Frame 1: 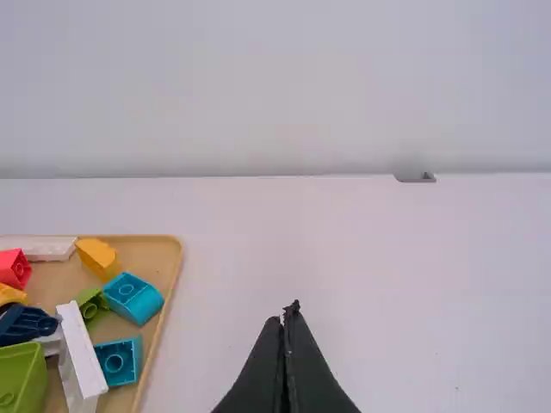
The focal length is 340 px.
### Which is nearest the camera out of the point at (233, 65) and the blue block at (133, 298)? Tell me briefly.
Closer: the blue block at (133, 298)

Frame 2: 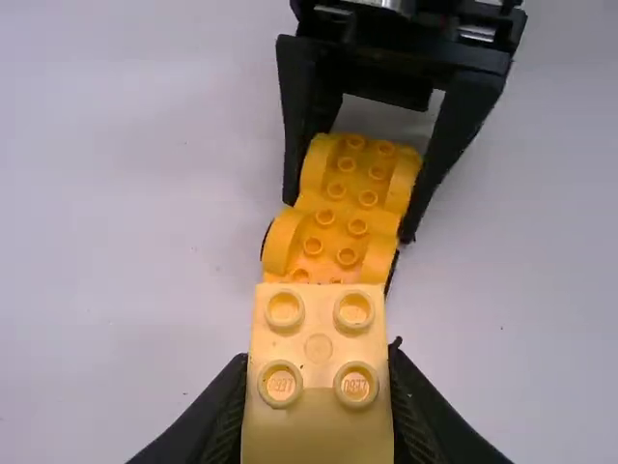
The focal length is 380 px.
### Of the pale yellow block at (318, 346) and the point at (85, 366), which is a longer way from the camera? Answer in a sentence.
That would be the point at (85, 366).

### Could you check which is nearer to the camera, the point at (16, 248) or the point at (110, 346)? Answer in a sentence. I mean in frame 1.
The nearer one is the point at (110, 346).

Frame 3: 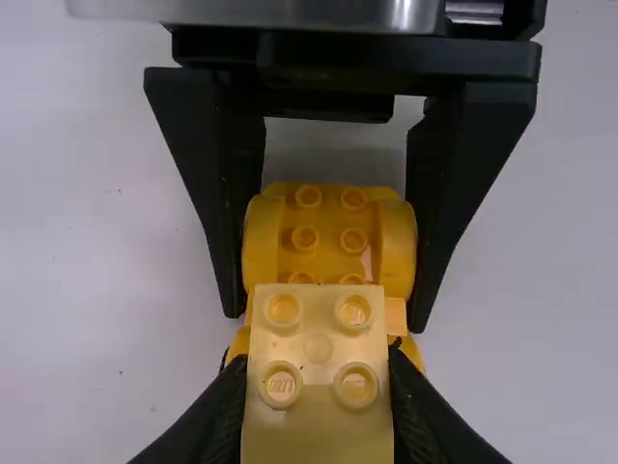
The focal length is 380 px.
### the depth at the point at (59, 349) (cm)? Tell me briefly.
Around 13.3 centimeters.

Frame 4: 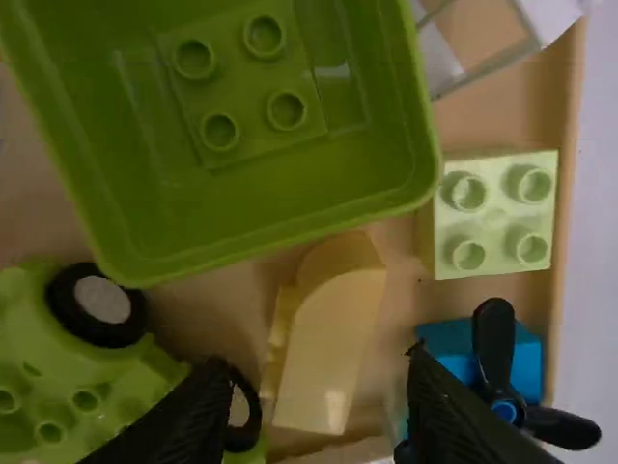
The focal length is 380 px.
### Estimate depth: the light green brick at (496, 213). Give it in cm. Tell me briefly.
Estimated at 9.6 centimeters.

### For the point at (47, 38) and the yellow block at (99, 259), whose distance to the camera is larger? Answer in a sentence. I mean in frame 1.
The point at (47, 38) is the farther one.

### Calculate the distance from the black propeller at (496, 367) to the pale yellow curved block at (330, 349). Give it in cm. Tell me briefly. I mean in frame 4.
Best guess: 4.8 centimeters.

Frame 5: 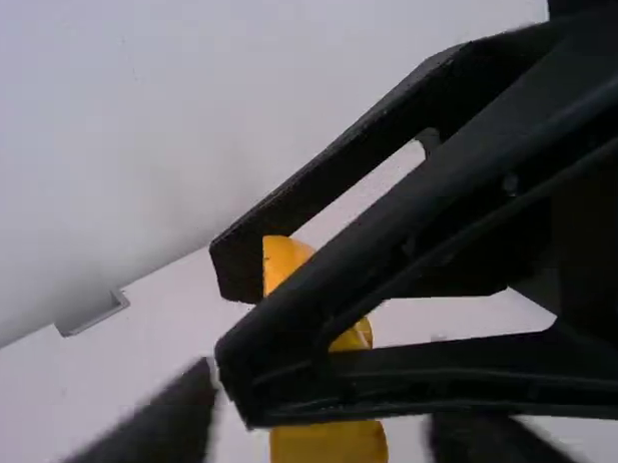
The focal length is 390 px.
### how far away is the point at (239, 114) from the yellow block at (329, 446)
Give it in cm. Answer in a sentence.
That's roughly 45.0 centimeters.

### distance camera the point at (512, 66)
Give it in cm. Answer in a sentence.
That's 8.4 centimeters.

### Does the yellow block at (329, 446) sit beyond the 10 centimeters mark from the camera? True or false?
False

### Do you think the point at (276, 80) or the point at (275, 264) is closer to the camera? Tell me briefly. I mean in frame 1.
the point at (275, 264)

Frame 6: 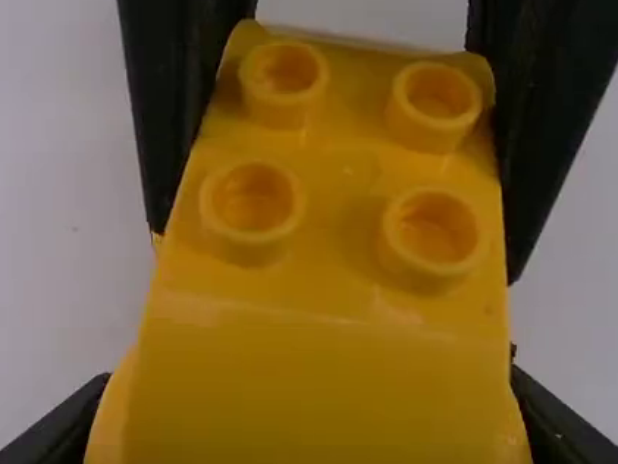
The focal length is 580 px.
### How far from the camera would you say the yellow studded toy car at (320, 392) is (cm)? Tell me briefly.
5.1 centimeters.

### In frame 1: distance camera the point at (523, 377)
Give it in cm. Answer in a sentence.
I'd say 27.7 centimeters.

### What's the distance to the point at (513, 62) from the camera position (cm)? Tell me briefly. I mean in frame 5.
Roughly 8.3 centimeters.

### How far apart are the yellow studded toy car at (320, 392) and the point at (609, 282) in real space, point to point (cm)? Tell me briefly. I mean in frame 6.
Close to 9.4 centimeters.

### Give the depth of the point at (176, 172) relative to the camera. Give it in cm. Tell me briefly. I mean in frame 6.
Roughly 6.7 centimeters.

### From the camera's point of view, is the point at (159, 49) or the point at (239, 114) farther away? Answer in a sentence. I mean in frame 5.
The point at (239, 114) is the more distant one.

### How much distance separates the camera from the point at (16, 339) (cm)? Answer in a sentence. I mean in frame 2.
It's roughly 18.3 centimeters from the lens.

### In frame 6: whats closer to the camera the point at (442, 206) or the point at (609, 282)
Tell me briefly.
The point at (442, 206), I think.

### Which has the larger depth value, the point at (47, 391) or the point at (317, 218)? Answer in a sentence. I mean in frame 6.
The point at (47, 391) is the more distant one.

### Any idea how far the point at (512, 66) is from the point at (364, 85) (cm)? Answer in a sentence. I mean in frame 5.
That's roughly 57.7 centimeters.

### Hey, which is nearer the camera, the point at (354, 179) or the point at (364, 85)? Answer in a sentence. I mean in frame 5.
The point at (354, 179) is the nearer one.

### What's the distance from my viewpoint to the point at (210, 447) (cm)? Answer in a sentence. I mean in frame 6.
I'd estimate 5.3 centimeters.

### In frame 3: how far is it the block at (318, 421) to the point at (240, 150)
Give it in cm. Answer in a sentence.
My estimate is 7.8 centimeters.

